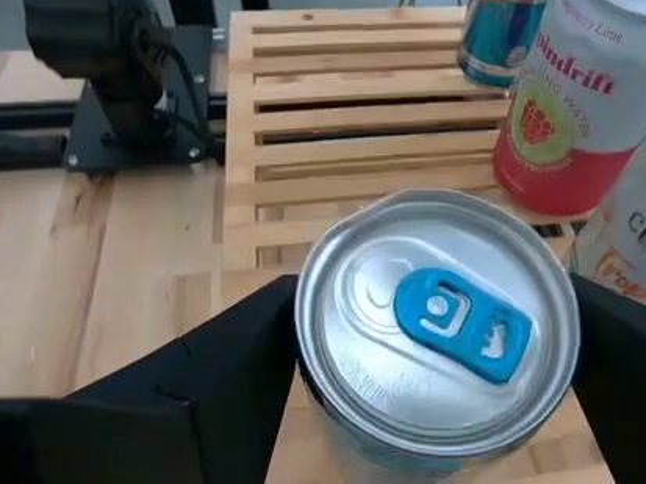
In the photo, which way is away from the raspberry-lime can at pixel (x=623, y=39) for the gripper, vertically speaking? -> down
Would moving right or moving left take the gripper toward the raspberry-lime can at pixel (x=623, y=39)? -> right
